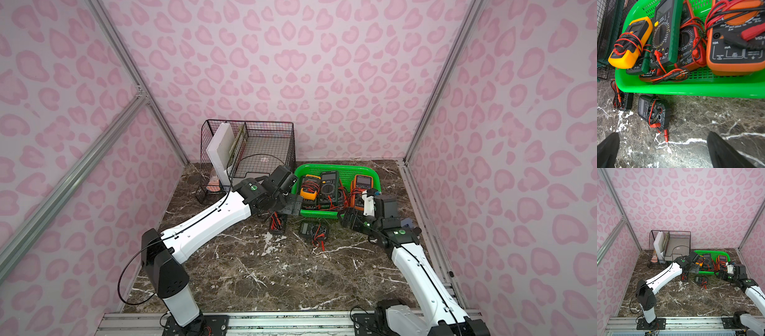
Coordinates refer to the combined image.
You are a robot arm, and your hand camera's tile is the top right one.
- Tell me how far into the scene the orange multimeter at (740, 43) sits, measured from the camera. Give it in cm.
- roughly 14.0 cm
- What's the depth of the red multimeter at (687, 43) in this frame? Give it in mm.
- roughly 229 mm
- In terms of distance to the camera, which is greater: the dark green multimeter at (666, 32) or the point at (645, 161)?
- the point at (645, 161)
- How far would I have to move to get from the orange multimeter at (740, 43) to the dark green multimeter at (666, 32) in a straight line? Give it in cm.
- roughly 14.1 cm
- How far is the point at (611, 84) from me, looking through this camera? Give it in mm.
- roughly 328 mm
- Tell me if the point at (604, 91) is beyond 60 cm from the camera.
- no
